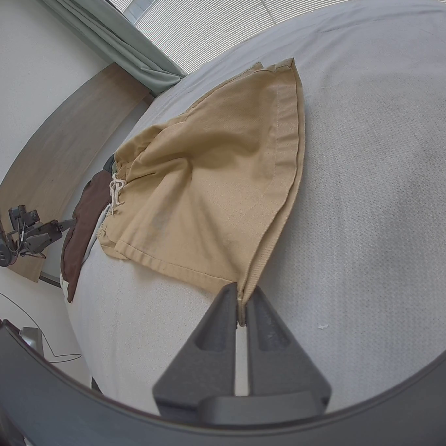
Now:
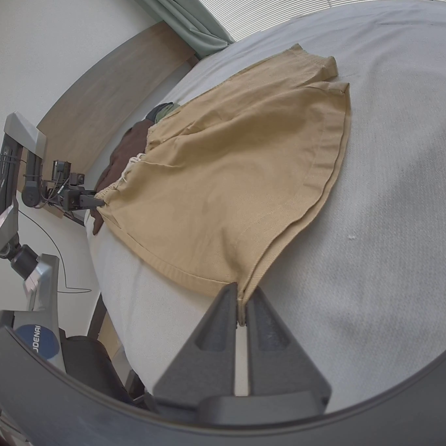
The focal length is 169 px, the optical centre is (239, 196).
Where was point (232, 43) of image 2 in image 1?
[184, 76]
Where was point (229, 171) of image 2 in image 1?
[177, 242]
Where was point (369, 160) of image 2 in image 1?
[337, 210]
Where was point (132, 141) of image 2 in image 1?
[92, 195]
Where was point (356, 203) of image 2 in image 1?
[327, 276]
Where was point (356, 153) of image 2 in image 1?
[319, 203]
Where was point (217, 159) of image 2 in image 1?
[165, 224]
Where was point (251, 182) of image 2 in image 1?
[199, 257]
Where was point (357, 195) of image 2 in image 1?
[327, 264]
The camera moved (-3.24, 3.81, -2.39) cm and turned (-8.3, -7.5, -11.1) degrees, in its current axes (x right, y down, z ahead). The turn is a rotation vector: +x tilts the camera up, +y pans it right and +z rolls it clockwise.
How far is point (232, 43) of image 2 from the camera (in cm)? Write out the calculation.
In image 1: (184, 76)
Lens distortion: too large to triangulate
Depth ≈ 97.6 cm
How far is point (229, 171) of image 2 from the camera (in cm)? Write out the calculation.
In image 1: (177, 242)
Lens distortion: small
Without the rotation = (177, 242) rotated by (8.3, 7.5, 11.1) degrees = (197, 206)
Disparity in y = 206 - 171 = 35 px
Pixels from centre = 206 - 196 = 10 px
Depth = (focal length · move down - pixels from centre · move ahead) / disparity = (169 · 3.81 - 10 · (-2.39)) / 35 = (643.89 - (-23.9)) / 35 = 667.79 / 35 = 19.1 cm
